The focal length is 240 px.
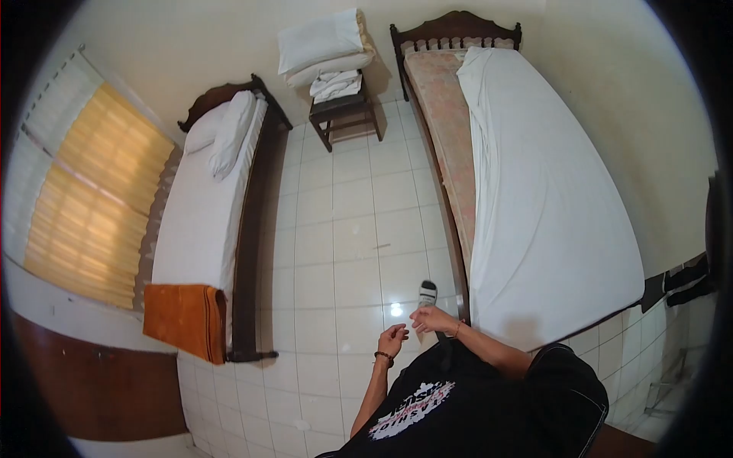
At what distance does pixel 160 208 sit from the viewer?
178.6 centimetres

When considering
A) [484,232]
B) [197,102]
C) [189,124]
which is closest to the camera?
[484,232]

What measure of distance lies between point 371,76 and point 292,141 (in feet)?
3.192

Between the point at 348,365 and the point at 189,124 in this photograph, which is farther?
the point at 189,124

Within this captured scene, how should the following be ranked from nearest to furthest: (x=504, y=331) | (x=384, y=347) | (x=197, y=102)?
(x=384, y=347)
(x=504, y=331)
(x=197, y=102)

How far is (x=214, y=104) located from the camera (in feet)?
5.266

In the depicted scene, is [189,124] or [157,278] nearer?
[157,278]

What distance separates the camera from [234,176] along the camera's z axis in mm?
1376

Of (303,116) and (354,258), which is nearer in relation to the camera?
(354,258)

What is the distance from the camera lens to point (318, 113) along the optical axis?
58.42 inches

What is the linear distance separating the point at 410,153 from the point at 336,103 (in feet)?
2.180

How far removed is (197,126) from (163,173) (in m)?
0.673

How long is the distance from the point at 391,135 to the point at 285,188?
984 mm

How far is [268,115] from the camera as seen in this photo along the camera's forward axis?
175.5cm

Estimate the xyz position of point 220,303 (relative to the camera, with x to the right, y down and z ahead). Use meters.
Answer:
(-0.775, 0.388, 1.054)

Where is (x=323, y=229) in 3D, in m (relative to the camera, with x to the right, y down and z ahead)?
(-0.295, -0.016, 1.666)

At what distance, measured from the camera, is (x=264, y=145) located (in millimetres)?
1659

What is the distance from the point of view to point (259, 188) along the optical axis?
1587mm

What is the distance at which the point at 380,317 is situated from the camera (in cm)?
133.2

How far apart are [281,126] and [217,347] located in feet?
6.162

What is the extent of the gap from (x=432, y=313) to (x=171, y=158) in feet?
9.104

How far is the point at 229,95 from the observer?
5.177 ft

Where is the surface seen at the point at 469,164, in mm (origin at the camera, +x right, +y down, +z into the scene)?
(473, -305, 966)
